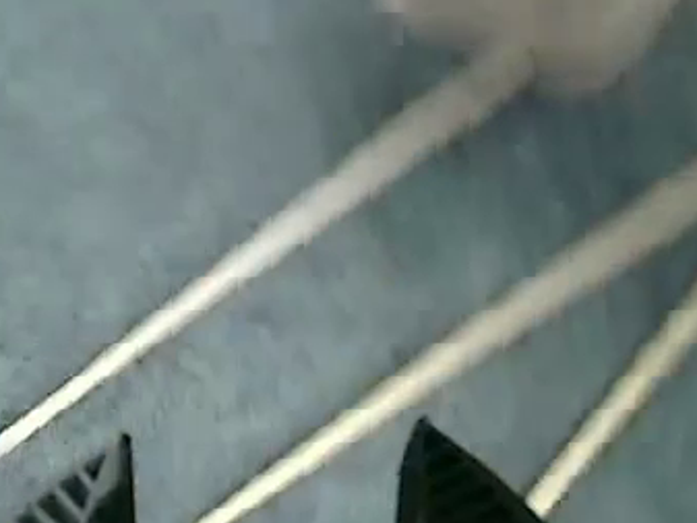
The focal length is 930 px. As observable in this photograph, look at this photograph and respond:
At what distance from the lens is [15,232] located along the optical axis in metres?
0.322

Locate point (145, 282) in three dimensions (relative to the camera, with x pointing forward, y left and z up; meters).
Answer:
(0.293, 0.065, -0.006)

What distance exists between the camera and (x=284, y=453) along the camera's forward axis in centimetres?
26.5

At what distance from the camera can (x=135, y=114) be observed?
0.302 m

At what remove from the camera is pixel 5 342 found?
1.047 ft

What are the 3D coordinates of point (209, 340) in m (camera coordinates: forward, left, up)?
(0.279, 0.042, -0.024)

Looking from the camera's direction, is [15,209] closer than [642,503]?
No

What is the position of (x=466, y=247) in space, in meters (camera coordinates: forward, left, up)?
(0.251, -0.031, 0.004)

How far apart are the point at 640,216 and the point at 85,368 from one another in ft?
0.575

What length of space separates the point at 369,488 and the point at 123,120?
5.68 inches

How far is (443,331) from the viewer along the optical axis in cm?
25.0

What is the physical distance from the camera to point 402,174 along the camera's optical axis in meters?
0.260

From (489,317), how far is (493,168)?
0.127 ft

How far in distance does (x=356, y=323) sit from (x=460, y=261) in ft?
0.109

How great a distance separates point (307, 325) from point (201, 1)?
0.358 ft

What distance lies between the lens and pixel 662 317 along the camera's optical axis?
231mm

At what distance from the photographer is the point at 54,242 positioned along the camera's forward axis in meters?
0.313

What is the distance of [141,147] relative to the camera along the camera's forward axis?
300mm
